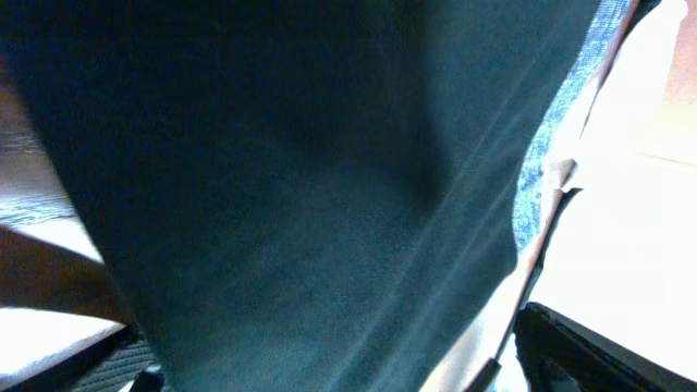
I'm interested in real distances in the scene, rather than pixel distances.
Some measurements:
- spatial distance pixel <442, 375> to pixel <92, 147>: 15.4 inches
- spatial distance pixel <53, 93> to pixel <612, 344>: 4.5 inches
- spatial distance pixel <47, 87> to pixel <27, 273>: 1.4 inches
